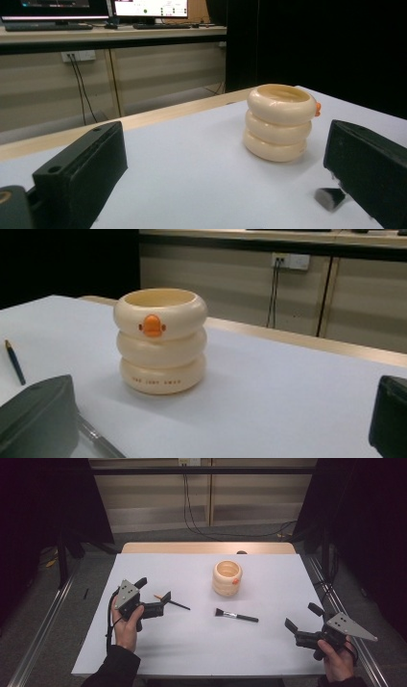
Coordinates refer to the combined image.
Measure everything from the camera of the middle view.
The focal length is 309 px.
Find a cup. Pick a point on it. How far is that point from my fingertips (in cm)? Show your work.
Where the fingertips would meet: pixel (219, 382), depth: about 11.2 cm
Cup: pixel (161, 340), depth: about 30.6 cm
Ahead = object depth - fingertip depth = 30.6 - 11.2 = 19.4 cm
Right of the fingertips: about -4.3 cm
Down from the fingertips: about -3.0 cm
Straight-line distance = sqrt(ahead^2 + right^2 + down^2) = sqrt(19.4^2 + (-4.3)^2 + (-3.0)^2) = 20.1 cm
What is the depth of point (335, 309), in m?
1.465
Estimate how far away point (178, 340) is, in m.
0.315
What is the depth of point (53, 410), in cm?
7.4
